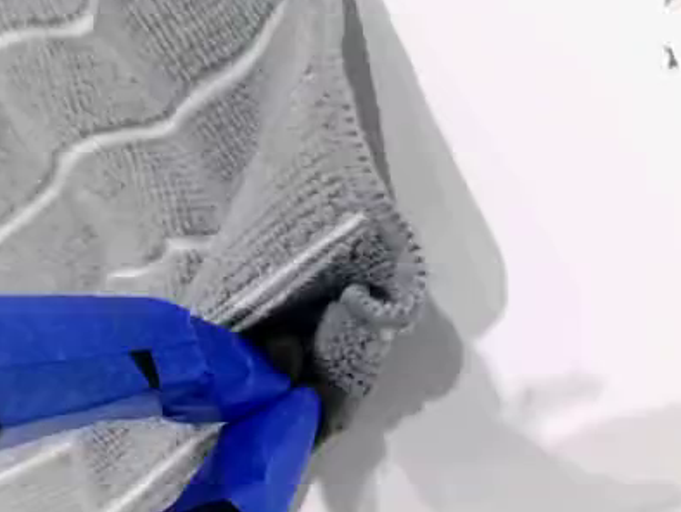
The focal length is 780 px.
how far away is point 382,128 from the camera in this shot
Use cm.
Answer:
15.0 centimetres
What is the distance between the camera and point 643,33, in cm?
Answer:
12.6 centimetres
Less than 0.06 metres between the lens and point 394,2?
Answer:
no
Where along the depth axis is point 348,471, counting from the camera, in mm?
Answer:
171 millimetres
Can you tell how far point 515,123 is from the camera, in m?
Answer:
0.138 metres
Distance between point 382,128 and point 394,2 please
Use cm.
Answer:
2.2 centimetres
